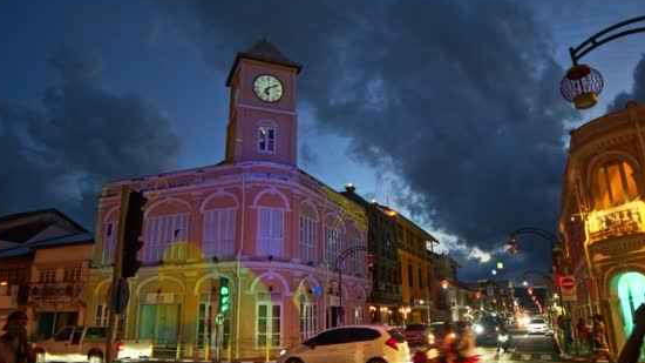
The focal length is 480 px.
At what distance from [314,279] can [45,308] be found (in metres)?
19.6

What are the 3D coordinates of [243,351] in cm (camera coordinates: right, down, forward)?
(-414, 888, 2479)

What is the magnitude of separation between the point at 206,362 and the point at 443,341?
15.3m

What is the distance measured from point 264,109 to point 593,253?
811 inches

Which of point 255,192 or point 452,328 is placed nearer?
point 452,328

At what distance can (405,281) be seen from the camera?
172ft

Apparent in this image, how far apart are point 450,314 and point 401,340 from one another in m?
62.3

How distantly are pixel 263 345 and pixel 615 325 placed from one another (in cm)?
1664

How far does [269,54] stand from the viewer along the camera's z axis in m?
32.9

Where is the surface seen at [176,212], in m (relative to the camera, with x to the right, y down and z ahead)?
(-9.08, 1.90, 29.62)

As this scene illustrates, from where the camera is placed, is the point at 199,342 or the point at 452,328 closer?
the point at 452,328

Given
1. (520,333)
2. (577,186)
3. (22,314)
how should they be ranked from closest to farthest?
(22,314)
(577,186)
(520,333)

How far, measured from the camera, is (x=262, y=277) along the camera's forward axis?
26351 millimetres

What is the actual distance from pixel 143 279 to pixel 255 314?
810 cm

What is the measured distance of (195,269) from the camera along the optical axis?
91.0ft

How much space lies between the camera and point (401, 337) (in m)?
15.6

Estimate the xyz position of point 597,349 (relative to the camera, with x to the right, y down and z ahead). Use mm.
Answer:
(10956, 6684, 18775)

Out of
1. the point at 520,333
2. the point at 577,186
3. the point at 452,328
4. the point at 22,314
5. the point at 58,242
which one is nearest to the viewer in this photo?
the point at 22,314

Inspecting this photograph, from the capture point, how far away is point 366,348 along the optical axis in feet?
48.9

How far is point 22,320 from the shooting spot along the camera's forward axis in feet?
21.7

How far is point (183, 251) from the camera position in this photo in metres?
28.7

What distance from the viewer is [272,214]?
2743 cm

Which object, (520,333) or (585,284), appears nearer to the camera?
(585,284)
